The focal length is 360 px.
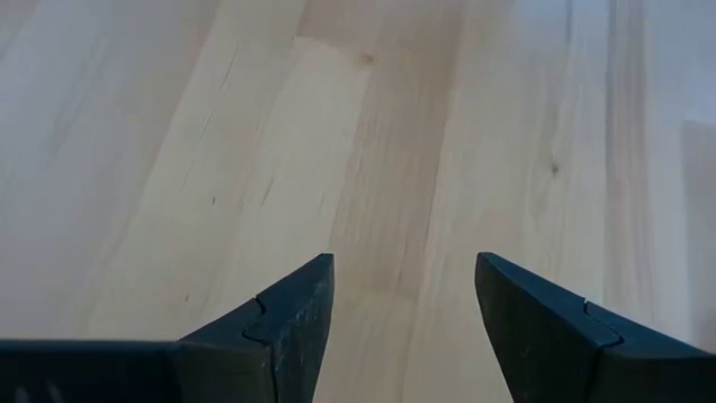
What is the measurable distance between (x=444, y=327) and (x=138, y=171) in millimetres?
176

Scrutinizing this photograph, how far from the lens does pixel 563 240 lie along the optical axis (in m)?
0.197

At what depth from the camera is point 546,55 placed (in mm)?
226

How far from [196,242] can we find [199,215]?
14mm

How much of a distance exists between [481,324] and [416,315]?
34 millimetres

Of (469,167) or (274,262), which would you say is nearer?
(274,262)

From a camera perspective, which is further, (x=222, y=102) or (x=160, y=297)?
(x=222, y=102)

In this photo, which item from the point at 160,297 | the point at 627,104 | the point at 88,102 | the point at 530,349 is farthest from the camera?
the point at 627,104

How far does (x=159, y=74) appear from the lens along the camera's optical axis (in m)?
0.201

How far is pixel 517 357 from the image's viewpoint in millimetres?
80

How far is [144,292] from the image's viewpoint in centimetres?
17.2

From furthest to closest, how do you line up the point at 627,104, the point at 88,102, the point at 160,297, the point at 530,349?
the point at 627,104
the point at 88,102
the point at 160,297
the point at 530,349

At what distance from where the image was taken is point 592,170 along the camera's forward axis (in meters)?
0.209

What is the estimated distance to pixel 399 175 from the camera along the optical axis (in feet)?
0.652

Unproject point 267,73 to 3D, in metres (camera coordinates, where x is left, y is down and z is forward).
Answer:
(0.053, -0.075, 0.206)

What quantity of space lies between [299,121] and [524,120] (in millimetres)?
131

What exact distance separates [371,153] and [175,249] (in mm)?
112

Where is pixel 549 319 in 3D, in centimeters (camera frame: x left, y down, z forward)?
(-3.5, 2.1, 6.8)

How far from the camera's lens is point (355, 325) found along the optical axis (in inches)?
6.95

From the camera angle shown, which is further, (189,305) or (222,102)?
(222,102)

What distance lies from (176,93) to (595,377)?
0.717 ft

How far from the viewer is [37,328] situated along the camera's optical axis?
164 millimetres

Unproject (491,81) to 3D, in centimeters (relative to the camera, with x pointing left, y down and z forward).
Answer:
(-7.8, -7.5, 21.7)
